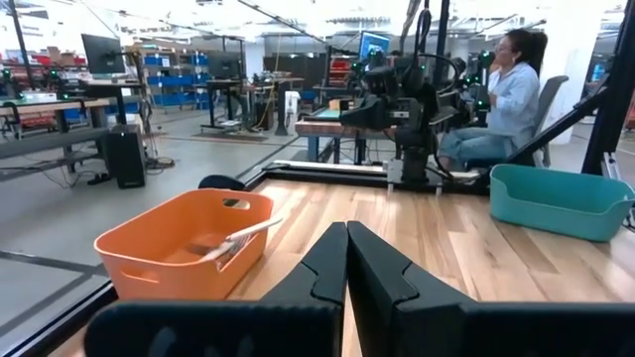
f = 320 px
The white handle at pixel (258, 227) lies at a distance from the surface at (156, 45) of about 561.1 cm.
The z-distance from the camera to the surface at (156, 45) is 497.2 cm.
The white handle at pixel (258, 227) is at a depth of 43.3 cm.
From the viewpoint of this photo, the red bin at pixel (180, 249) is 47.3 cm away.
In camera coordinates, the surface at (534, 218) has a depth of 55.0 cm.
